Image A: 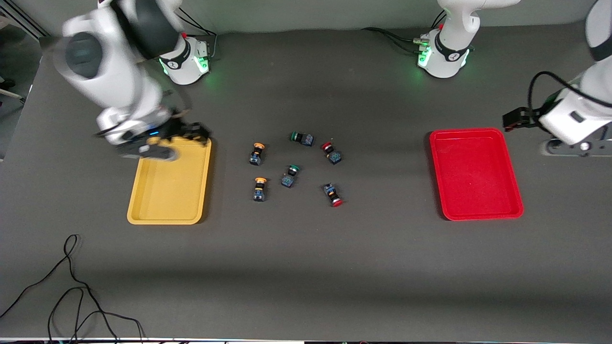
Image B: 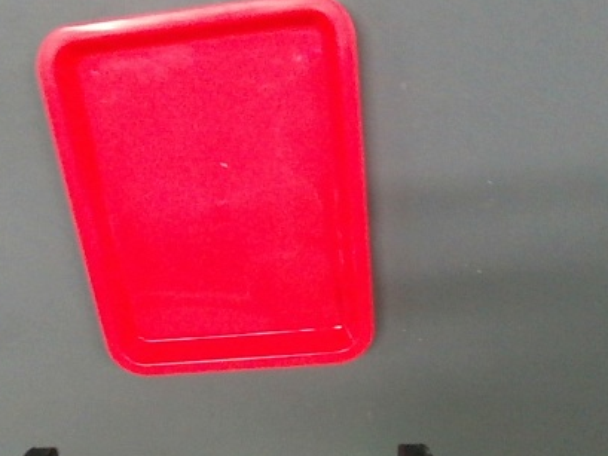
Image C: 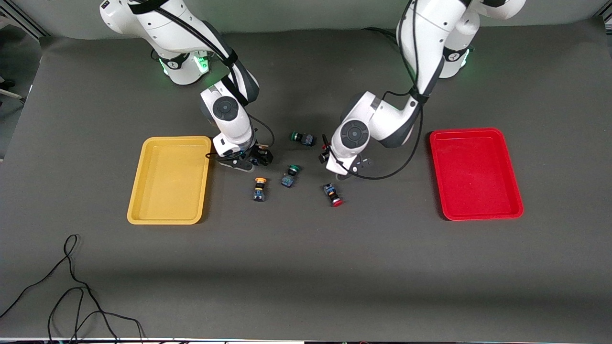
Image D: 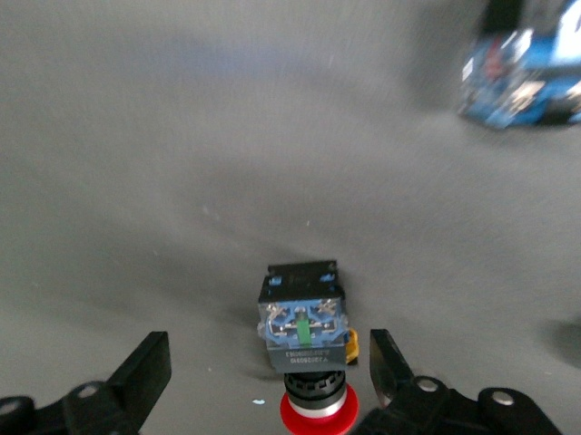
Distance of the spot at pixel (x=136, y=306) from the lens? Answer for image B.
about 57.1 centimetres
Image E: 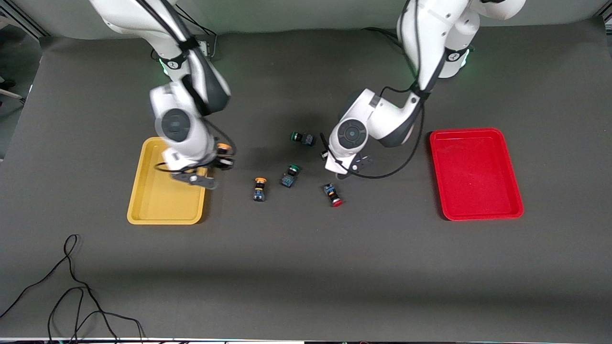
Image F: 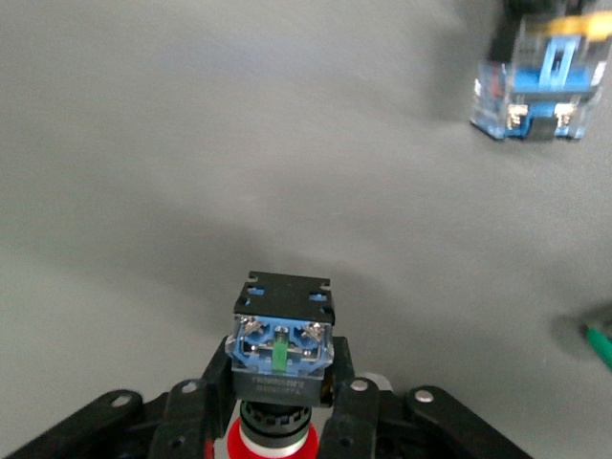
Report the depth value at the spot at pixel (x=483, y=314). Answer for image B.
about 56.6 centimetres
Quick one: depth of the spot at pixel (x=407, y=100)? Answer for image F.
about 16.1 centimetres
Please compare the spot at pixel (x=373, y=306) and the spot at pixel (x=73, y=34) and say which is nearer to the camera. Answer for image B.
the spot at pixel (x=73, y=34)
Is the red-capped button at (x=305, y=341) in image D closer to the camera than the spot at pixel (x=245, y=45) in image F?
yes
